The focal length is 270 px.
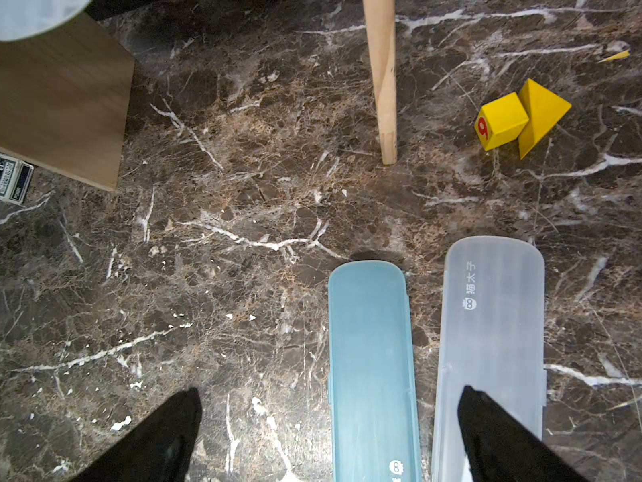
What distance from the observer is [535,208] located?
24.3 centimetres

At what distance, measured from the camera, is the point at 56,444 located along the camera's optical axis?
340 millimetres

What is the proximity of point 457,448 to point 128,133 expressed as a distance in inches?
20.98

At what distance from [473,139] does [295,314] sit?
246mm

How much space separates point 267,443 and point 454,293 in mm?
229

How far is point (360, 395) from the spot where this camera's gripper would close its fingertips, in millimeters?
172

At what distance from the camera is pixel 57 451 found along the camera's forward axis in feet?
1.107

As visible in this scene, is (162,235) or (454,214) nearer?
(454,214)

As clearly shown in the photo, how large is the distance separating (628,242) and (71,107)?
600mm

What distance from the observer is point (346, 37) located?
330 millimetres

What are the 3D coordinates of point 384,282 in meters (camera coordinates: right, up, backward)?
(0.060, -0.037, -0.254)

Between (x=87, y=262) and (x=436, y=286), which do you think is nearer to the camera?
(x=436, y=286)

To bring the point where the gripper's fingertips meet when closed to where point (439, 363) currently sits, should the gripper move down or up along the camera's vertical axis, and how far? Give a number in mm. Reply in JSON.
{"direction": "down", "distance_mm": 47}

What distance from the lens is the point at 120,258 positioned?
0.365 m

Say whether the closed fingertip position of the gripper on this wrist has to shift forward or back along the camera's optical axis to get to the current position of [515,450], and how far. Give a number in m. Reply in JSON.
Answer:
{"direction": "back", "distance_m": 0.030}

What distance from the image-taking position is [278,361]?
28.0 cm

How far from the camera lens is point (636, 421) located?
0.648 ft

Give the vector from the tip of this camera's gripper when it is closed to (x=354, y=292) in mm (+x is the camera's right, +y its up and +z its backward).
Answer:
(30, 7, -165)

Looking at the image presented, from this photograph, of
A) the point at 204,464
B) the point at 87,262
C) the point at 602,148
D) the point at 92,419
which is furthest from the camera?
the point at 87,262

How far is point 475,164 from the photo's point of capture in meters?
0.264

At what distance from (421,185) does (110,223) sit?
16.22 inches

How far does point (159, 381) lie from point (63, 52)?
0.388 meters

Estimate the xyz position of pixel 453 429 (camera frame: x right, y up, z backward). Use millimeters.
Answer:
(110, -145, -217)

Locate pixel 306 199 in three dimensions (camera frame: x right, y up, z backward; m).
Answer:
(-0.016, 0.043, -0.306)

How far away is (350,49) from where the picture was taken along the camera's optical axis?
1.069 feet

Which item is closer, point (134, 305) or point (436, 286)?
point (436, 286)

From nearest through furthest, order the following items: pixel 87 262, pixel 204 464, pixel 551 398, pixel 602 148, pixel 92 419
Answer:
pixel 551 398, pixel 602 148, pixel 204 464, pixel 92 419, pixel 87 262
